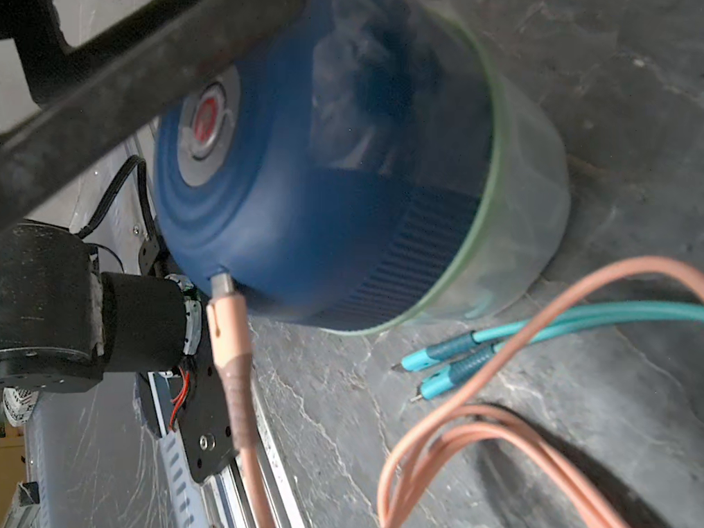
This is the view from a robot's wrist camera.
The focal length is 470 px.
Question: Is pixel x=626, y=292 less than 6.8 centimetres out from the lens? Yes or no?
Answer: No.

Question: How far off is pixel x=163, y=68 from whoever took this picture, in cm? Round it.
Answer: Approximately 8 centimetres.

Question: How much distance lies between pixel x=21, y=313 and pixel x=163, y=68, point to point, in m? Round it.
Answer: Approximately 0.20 metres.

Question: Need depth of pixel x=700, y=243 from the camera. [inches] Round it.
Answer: Approximately 6 inches.

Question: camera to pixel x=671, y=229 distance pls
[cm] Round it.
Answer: Approximately 15 centimetres.

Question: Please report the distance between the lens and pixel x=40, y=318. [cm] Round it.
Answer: Approximately 22 centimetres.

